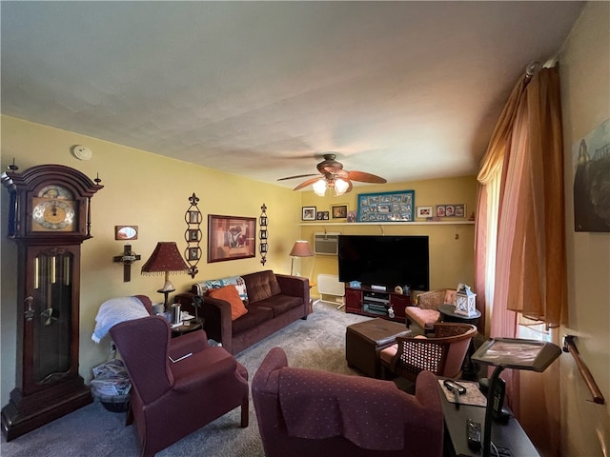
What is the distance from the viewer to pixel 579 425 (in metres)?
1.11

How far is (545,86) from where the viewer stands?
1.24 metres

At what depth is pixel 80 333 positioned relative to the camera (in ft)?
7.63

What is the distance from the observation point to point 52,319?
6.73 feet

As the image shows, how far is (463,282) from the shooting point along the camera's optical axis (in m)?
4.01

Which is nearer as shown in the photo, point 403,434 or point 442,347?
point 403,434

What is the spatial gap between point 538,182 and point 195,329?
118 inches

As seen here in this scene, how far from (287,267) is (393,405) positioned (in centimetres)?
433

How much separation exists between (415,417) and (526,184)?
1.29 meters

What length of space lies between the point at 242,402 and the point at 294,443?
0.90m

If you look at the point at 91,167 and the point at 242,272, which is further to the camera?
the point at 242,272

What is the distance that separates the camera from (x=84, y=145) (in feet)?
7.74

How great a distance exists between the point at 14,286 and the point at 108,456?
153 cm

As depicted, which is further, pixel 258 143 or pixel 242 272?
pixel 242 272

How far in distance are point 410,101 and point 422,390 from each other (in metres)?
1.74

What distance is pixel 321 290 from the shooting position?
523 cm

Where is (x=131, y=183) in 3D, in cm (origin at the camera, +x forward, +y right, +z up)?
(272, -193, 50)

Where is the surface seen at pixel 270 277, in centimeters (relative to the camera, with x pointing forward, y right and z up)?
(432, -61, -86)

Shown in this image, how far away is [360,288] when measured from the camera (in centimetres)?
458

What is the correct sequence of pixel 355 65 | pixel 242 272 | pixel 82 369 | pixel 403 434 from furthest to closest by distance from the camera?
pixel 242 272, pixel 82 369, pixel 355 65, pixel 403 434

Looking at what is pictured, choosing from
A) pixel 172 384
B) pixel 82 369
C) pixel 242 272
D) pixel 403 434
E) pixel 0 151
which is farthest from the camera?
pixel 242 272

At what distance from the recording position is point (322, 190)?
115 inches

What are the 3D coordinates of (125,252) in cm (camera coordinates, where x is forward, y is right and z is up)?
(263, -192, -26)
